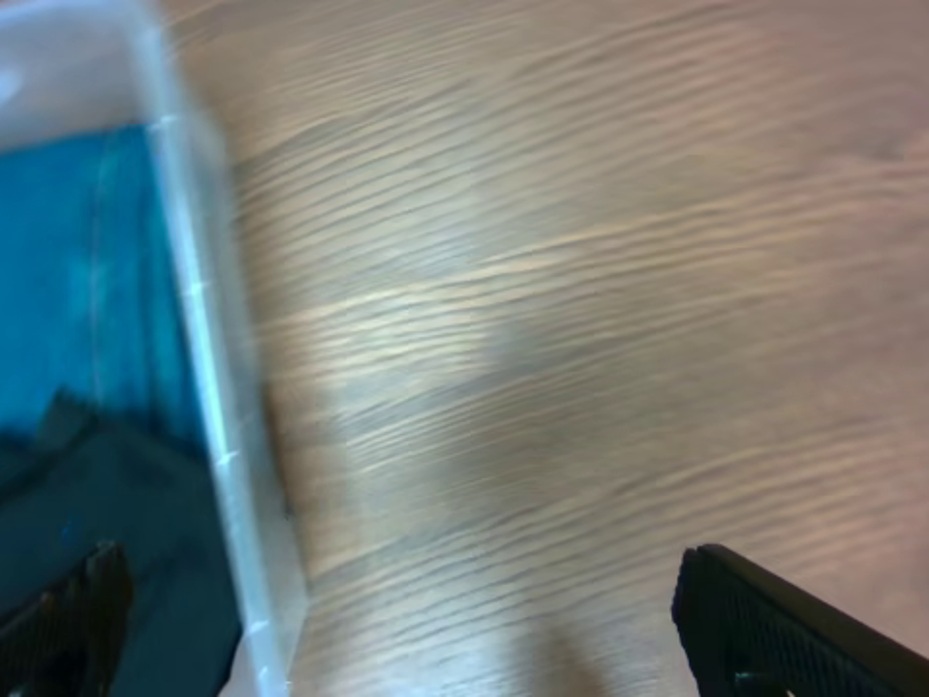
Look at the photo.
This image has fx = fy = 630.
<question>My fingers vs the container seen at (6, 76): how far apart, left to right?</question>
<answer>Left: 214 mm.</answer>
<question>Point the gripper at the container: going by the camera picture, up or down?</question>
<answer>Up.</answer>
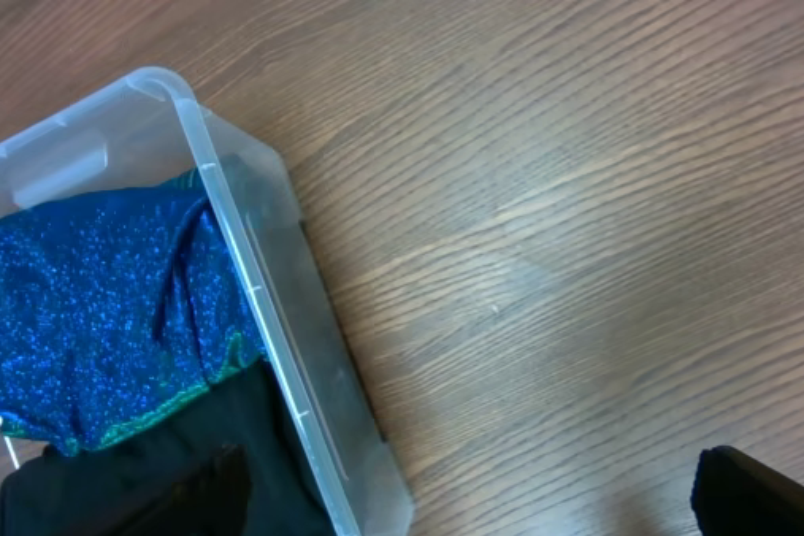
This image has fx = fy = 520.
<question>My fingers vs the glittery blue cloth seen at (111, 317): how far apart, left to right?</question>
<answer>Left: 242 mm.</answer>
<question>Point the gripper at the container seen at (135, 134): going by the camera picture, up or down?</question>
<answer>Up.</answer>
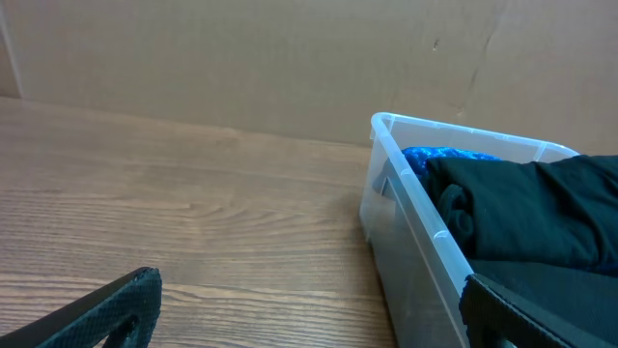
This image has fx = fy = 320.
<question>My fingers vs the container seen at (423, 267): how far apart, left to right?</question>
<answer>Right: 80 mm.</answer>
